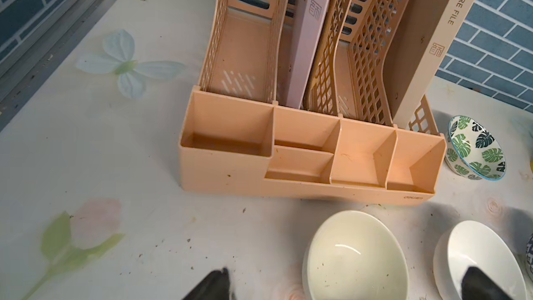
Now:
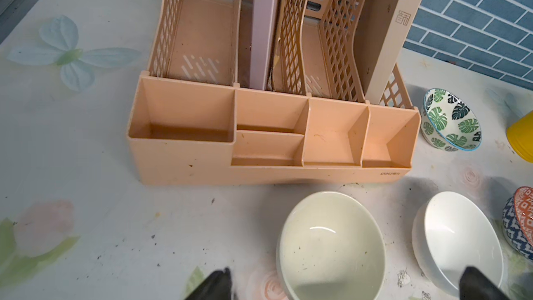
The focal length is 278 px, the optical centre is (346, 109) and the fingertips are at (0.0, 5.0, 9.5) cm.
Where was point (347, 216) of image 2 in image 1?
[371, 236]
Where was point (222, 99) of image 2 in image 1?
[261, 115]
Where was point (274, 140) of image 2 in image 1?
[305, 156]
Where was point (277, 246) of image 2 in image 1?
[304, 261]
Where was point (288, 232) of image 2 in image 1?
[314, 248]
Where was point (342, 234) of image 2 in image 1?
[365, 254]
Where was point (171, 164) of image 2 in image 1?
[211, 172]
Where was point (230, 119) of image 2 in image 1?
[267, 134]
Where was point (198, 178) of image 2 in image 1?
[233, 188]
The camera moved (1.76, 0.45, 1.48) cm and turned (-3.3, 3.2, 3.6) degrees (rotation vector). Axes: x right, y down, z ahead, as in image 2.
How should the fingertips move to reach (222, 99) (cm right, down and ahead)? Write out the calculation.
Match in image 1: (261, 115)
Lens distortion: small
Corrected for the turn = (261, 115) rotated by (3.3, -3.2, -3.6) degrees = (244, 105)
Disparity in x = 244 - 222 = 22 px
Pixels from centre = 244 - 346 = -102 px
Depth = (focal length · move right - pixels from centre · move ahead) / disparity = (278 · 1.76 - (-102) · 1.48) / 22 = (489.28 - (-150.96)) / 22 = 640.24 / 22 = 29.1 cm
Right of the camera = (x - centre x) · depth / focal length = (222 - 346) · 29.1 / 278 = -13.0 cm
Down from the camera = (y - centre y) · depth / focal length = (99 - 109) · 29.1 / 278 = -1.0 cm
From the fingertips = (right, down, depth) - fingertips = (-13.0, -1.0, 29.1) - (0.0, 5.0, 9.5) = (-13.0, -6.0, 19.6) cm
Between the fingers? no
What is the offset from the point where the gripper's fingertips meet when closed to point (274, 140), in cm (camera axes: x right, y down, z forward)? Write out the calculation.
Match in image 1: (305, 156)
Lens distortion: small
Corrected for the turn = (305, 156) rotated by (3.3, -3.2, -3.6) degrees = (292, 143)
Disparity in x = 292 - 274 = 18 px
Pixels from centre = 292 - 346 = -54 px
Depth = (focal length · move right - pixels from centre · move ahead) / disparity = (278 · 1.76 - (-54) · 1.48) / 18 = (489.28 - (-79.92)) / 18 = 569.2 / 18 = 31.6 cm
Right of the camera ≈ -8.2 cm
Down from the camera ≈ 3.2 cm
From the fingertips = (right, down, depth) - fingertips = (-8.2, 3.2, 31.6) - (0.0, 5.0, 9.5) = (-8.2, -1.8, 22.1) cm
Between the fingers? no
